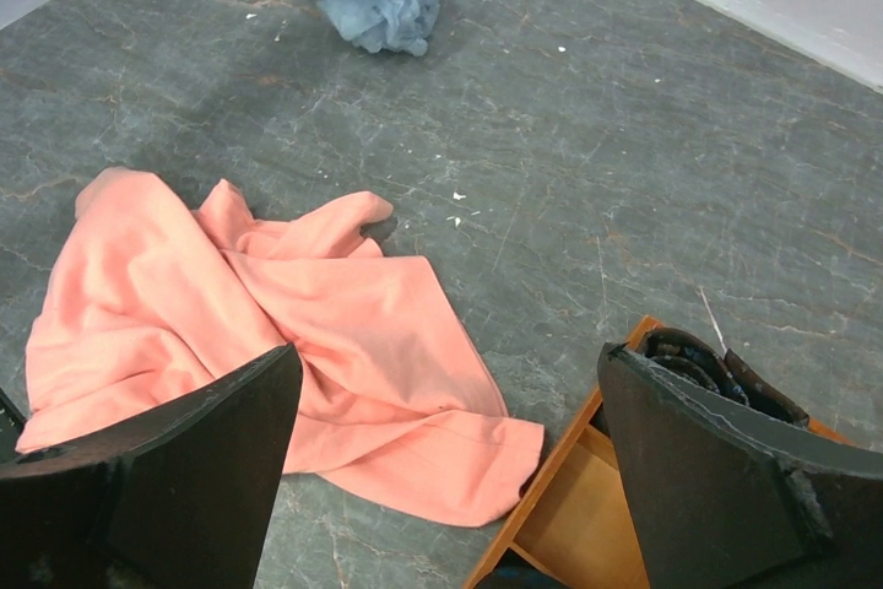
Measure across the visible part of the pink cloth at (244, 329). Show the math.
Actual size: about 31.6 cm
Opposite edges: (45, 296), (488, 371)
Size in the image = sqrt((488 - 45)^2 + (371 - 296)^2) = 449 px
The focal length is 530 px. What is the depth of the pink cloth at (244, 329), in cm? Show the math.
Distance = focal length * actual size / size in the image = 530 * 31.6 / 449 = 37.3 cm
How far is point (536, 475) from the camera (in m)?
0.332
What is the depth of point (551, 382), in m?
0.388
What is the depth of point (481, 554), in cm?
34.2
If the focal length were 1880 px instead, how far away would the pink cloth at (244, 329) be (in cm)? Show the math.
Distance = focal length * actual size / size in the image = 1880 * 31.6 / 449 = 132.3 cm
